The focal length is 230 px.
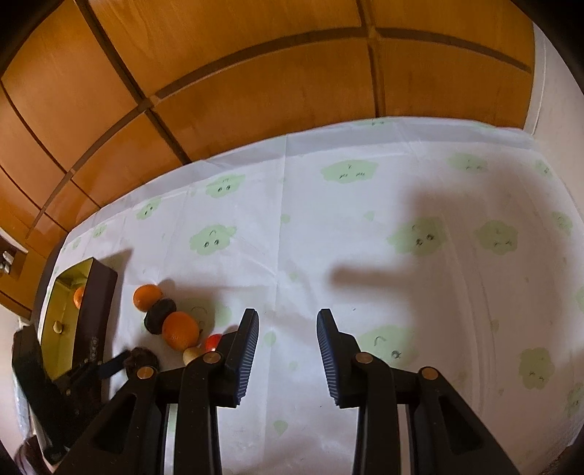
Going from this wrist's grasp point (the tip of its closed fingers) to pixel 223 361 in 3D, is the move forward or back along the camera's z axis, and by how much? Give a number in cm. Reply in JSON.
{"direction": "back", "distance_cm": 5.3}

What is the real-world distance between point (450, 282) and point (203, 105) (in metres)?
0.426

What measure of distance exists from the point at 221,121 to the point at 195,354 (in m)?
0.361

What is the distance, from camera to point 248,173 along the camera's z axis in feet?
1.026

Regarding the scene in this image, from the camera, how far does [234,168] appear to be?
1.083 feet

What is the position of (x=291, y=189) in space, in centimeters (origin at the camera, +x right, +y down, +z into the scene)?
(0.4, -8.2, 27.3)

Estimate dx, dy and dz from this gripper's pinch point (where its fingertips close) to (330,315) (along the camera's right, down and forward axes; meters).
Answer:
(0.021, -0.005, -0.017)

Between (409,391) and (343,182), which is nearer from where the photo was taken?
(409,391)

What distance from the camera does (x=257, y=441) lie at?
0.142 meters

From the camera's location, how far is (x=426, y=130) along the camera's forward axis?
0.873 ft

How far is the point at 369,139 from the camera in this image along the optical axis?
0.284 m

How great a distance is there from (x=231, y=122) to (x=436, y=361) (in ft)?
1.429

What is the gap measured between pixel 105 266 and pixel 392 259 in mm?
394

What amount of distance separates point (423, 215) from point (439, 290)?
84 mm

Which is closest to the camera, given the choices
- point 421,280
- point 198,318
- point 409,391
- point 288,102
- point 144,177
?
point 409,391

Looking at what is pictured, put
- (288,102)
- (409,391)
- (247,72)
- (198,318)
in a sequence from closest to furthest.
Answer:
(409,391), (198,318), (247,72), (288,102)

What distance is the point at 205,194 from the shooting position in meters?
0.318

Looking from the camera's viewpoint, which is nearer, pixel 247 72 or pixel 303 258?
pixel 303 258

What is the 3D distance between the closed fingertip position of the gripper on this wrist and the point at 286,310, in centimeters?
7.2

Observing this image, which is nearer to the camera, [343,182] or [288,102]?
[343,182]

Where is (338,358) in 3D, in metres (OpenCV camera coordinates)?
(0.020, 0.040, 0.079)

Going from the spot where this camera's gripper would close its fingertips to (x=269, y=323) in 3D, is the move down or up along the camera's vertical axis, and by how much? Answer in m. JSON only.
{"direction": "down", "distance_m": 0.026}

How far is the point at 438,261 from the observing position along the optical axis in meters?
0.179

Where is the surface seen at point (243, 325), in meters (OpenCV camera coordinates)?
(-0.021, 0.034, 0.103)

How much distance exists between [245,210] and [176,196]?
0.518ft

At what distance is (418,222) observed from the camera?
205 millimetres

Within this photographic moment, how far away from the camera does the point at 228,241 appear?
260 mm
